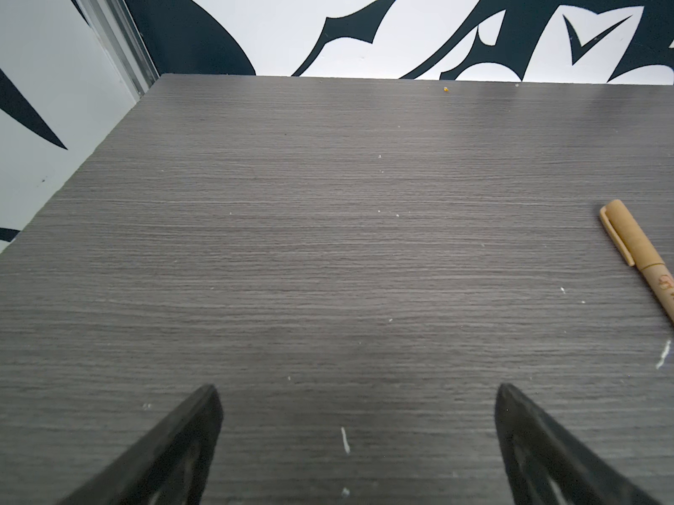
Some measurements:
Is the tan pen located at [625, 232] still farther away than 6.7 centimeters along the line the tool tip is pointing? yes
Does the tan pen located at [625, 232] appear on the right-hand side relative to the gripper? yes
